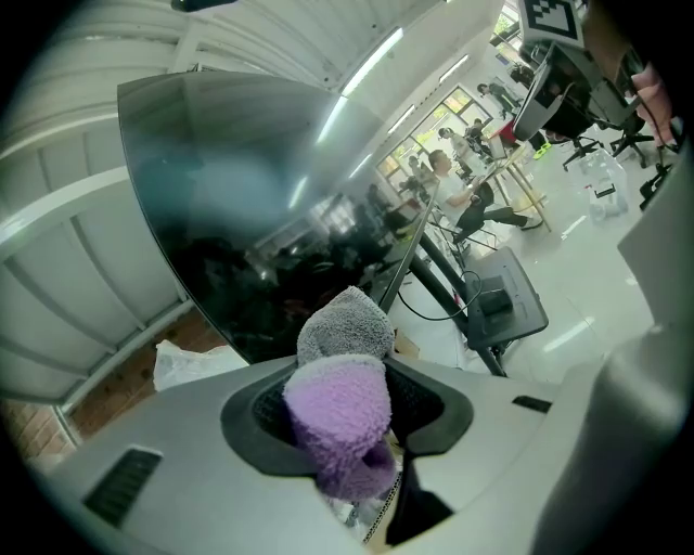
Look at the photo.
Compare the depth of the point at column 444, row 260 and the point at column 497, row 286; which is closer to the camera?
=> the point at column 497, row 286
The point at column 424, row 213: less than 0.22 metres from camera? Yes or no?
=> no
Compute the depth of the point at column 465, row 206 in camera coordinates.
=> 1.418 metres
When you look at this picture and think about how far things are from the camera, which would you say is nearer, the point at column 423, row 299 or the point at column 480, row 223?
=> the point at column 423, row 299
